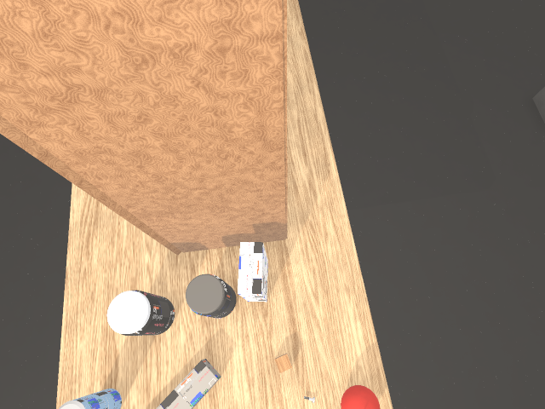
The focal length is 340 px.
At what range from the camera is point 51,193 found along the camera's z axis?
5.596 feet

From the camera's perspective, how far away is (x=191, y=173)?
41.6 centimetres

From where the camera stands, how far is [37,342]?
146.2cm

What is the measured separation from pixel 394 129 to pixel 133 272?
146.9 cm

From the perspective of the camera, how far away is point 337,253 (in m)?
0.757

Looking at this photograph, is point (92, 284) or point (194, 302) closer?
point (194, 302)

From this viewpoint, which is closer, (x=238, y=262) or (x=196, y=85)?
(x=196, y=85)

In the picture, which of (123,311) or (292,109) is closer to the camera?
(123,311)

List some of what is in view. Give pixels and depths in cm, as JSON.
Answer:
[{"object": "jar", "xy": [140, 313], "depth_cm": 58.7}, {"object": "cube", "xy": [283, 363], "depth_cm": 66.0}, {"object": "box", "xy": [253, 272], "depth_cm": 58.3}]

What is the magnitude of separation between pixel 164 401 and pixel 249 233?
35.0 cm

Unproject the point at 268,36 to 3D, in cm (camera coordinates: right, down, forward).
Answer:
(-0.3, -11.7, 23.8)

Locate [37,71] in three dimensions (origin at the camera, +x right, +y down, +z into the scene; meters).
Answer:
(-0.167, -0.095, 0.242)

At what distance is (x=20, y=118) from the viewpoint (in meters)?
0.286

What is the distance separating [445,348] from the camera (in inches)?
54.72

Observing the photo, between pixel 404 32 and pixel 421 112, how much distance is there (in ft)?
1.801

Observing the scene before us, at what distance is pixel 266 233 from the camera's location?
70.3 cm

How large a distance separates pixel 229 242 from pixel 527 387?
4.560 feet

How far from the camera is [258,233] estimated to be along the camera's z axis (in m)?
0.695
